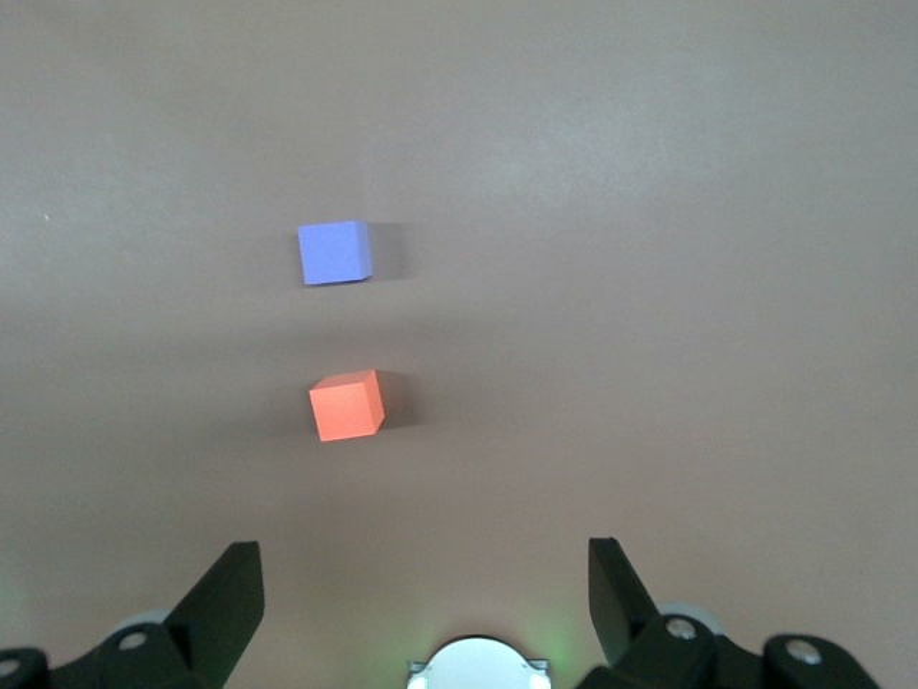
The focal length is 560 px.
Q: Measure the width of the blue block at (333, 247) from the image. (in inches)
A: 2.7 in
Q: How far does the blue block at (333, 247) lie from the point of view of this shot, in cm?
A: 56.6 cm
